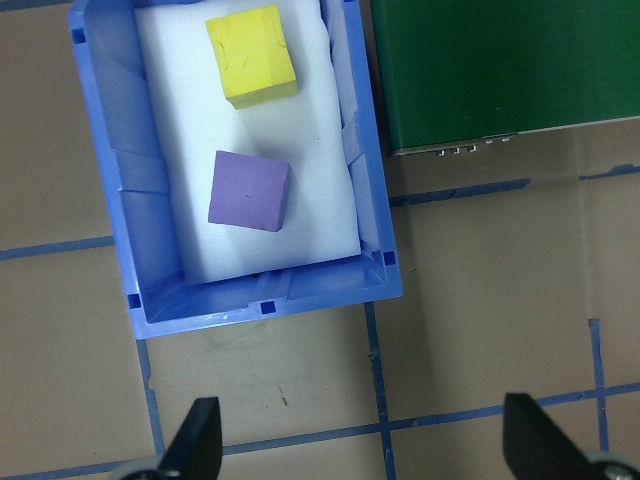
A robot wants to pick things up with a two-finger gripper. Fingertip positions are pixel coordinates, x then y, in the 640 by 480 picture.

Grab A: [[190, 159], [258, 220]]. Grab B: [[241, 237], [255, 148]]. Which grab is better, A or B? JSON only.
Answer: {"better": "B", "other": "finger_hits_object"}

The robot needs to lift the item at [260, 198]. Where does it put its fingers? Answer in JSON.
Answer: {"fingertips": [[206, 186], [296, 201]]}

